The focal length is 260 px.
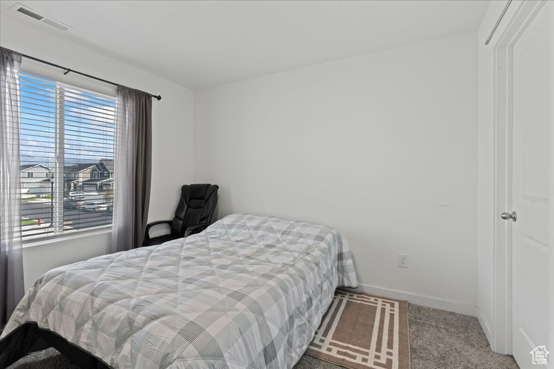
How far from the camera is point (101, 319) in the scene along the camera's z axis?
124 centimetres

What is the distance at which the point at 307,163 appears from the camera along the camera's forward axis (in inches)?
118

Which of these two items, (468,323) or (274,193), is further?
(274,193)

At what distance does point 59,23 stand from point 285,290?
2792 mm

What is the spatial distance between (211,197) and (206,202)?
9cm

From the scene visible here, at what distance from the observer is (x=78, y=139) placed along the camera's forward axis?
2.60 m

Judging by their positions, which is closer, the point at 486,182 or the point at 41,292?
the point at 41,292

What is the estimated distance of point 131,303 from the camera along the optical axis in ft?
4.17

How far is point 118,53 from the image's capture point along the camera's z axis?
2.71 m

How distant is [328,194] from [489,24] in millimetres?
1897

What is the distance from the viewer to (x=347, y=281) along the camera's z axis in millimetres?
2584

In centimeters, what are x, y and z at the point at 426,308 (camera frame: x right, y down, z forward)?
(138, 115, 240)

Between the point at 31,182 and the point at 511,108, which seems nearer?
the point at 511,108

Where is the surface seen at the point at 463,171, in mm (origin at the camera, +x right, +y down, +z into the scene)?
(1642, -114, 2295)

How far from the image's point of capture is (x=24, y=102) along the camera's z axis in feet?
7.30

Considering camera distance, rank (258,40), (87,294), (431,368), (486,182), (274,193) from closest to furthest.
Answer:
(87,294) < (431,368) < (486,182) < (258,40) < (274,193)

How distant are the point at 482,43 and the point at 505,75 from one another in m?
0.50

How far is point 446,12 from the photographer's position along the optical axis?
6.60ft

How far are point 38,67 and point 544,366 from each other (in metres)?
4.06

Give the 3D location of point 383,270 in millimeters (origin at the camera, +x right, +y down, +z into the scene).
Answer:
(1079, 869, 2631)

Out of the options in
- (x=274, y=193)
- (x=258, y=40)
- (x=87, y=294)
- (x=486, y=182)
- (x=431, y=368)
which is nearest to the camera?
(x=87, y=294)

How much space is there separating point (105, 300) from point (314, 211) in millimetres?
2115

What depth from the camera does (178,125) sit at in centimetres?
363
